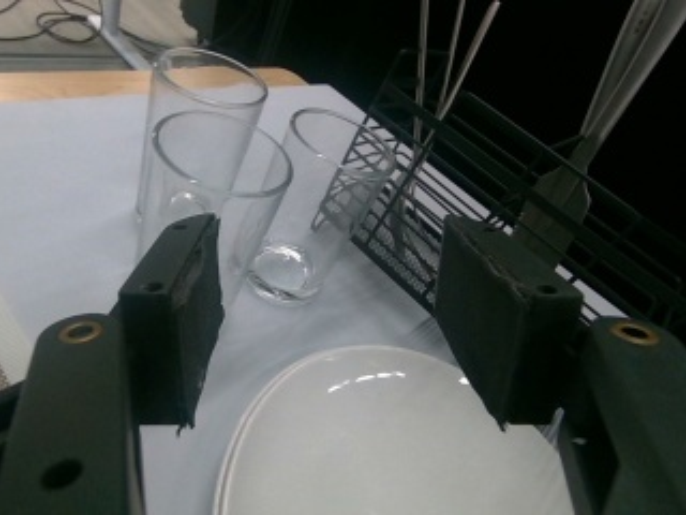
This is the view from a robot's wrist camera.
In the real scene, the surface at [39, 318] and the surface at [196, 455] are separated by 10.6 cm, point to point.
The depth of the surface at [16, 305] is 22.1 cm.
Along the optical axis, the surface at [48, 39] is offset behind the surface at [196, 455] by 143.3 cm.
Looking through the camera, the surface at [97, 299] is about 24.4 cm away.
Looking at the surface at [108, 254] and the surface at [39, 318], the one further back is the surface at [108, 254].
The camera is separated from the surface at [292, 320] by 29.3 cm.
